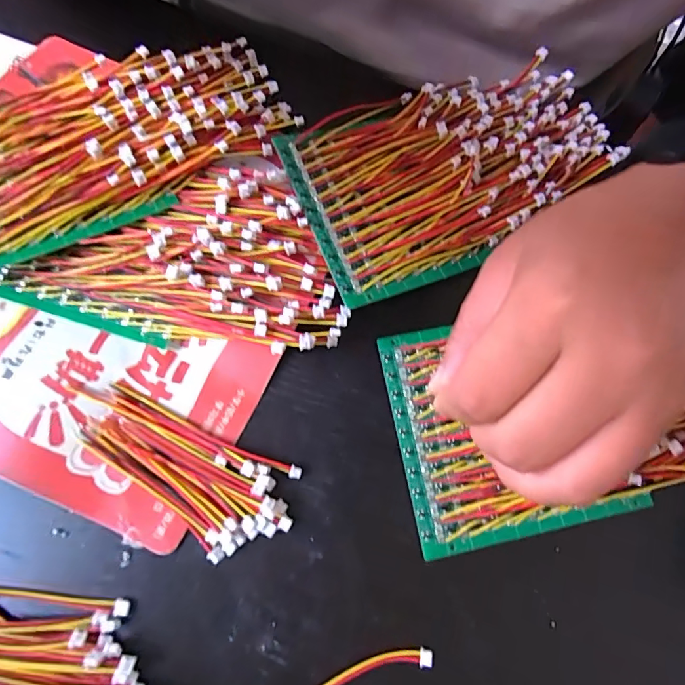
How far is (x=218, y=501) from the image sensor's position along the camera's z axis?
7.59 inches

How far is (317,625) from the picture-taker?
0.596ft

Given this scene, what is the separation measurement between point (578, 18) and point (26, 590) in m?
0.354

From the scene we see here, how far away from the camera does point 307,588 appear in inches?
7.31

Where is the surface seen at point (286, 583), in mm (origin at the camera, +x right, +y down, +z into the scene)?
(-21, 95, 186)

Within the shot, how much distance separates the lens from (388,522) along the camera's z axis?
0.191 m

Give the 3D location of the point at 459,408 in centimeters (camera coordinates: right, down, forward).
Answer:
(4.1, 2.3, 15.8)

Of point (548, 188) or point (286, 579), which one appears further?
point (548, 188)

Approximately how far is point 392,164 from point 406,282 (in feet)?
0.206

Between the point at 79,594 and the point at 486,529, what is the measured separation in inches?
6.35

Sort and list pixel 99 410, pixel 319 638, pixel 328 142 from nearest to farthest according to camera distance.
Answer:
1. pixel 319 638
2. pixel 99 410
3. pixel 328 142

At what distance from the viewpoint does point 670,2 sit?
8.26 inches

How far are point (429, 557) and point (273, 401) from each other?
92 mm

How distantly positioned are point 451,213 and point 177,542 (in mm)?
187

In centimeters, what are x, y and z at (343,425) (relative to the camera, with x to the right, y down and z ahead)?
(0.1, 3.7, 20.6)

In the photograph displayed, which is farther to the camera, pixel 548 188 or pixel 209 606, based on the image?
pixel 548 188

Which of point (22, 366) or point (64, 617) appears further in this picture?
point (22, 366)

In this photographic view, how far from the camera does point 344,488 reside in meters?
0.198

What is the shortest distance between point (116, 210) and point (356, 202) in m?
0.110

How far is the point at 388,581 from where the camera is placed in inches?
7.26

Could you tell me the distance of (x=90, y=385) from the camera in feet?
0.683

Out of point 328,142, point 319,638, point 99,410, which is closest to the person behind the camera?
point 319,638

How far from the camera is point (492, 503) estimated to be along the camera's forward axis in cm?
18.6
